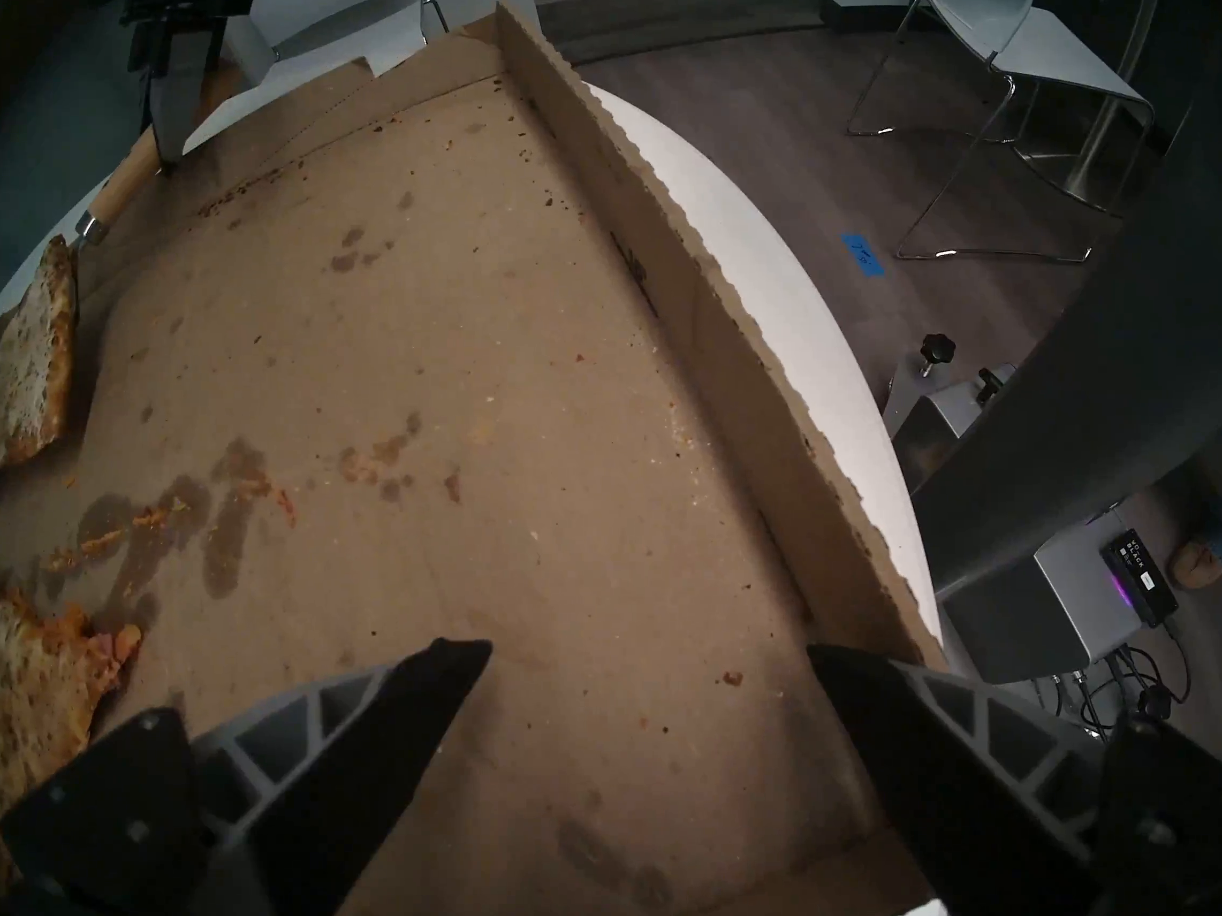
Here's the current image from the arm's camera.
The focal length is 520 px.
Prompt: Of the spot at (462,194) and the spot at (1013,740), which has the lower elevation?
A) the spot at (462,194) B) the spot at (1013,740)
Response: A

